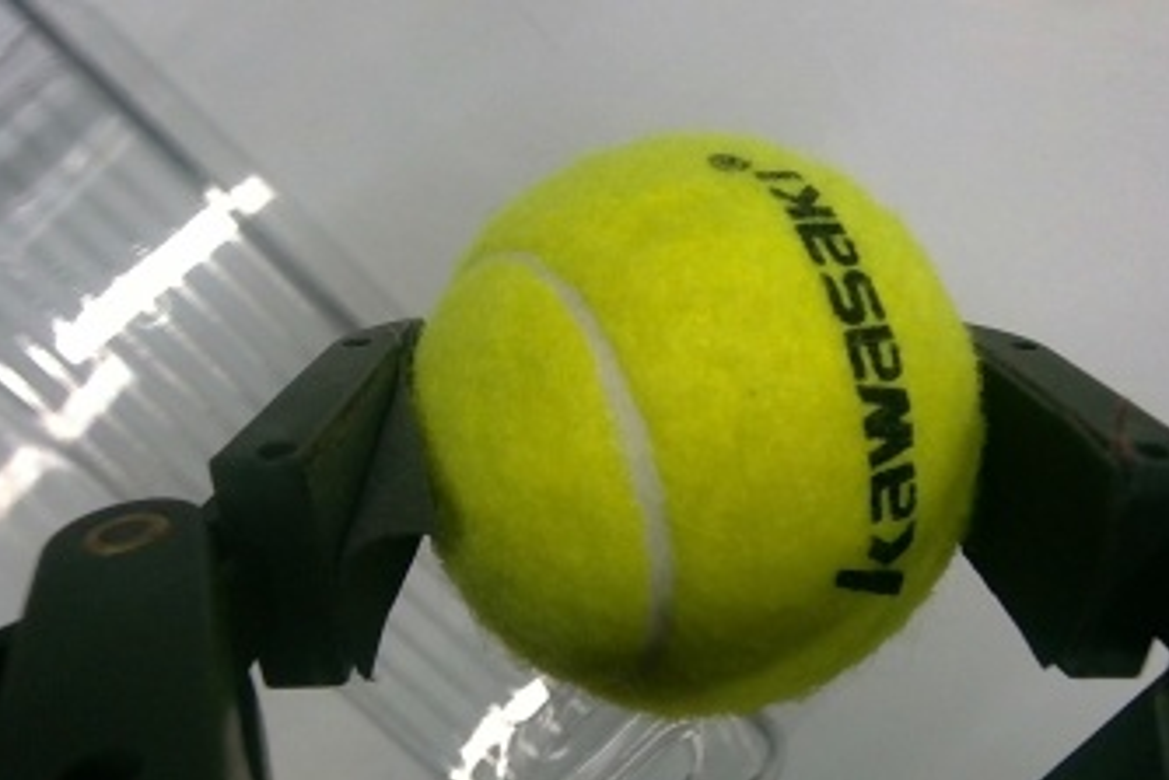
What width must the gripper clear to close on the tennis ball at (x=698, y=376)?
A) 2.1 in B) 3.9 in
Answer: A
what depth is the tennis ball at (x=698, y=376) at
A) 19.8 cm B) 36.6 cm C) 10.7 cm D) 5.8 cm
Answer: D
